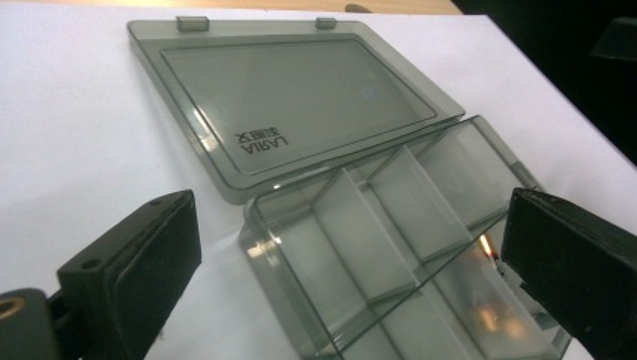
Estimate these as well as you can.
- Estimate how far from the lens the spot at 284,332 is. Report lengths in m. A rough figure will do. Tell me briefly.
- Roughly 0.15 m from the viewpoint.
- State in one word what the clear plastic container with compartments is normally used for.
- Storage
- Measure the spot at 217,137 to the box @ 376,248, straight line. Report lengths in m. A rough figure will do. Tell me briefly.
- Somewhere around 0.11 m.
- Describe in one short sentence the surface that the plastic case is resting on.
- It is resting on a plain white surface.
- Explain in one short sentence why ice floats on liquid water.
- Ice floats because it is less dense than liquid water.
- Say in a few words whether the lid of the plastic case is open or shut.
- Open
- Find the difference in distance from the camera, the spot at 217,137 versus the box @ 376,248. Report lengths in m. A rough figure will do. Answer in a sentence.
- The spot at 217,137 is farther by 0.03 m.
